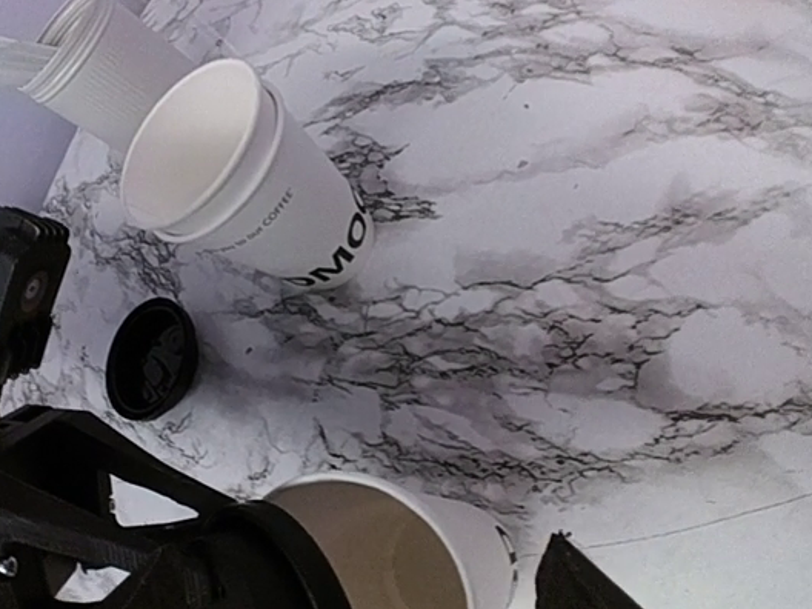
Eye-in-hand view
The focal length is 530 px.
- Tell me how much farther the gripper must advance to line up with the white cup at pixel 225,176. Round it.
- 14 cm ahead.
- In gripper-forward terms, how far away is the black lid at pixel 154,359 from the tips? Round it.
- Around 25 cm forward.
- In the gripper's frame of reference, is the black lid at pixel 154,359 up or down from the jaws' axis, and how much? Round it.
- The gripper's vertical error to the black lid at pixel 154,359, expressed in its own frame, is 11 cm down.
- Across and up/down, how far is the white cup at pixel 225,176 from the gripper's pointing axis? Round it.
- It's 5 cm left and 5 cm up in the gripper's frame.
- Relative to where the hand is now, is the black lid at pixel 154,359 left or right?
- The black lid at pixel 154,359? left.
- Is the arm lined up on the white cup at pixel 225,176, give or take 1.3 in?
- No.
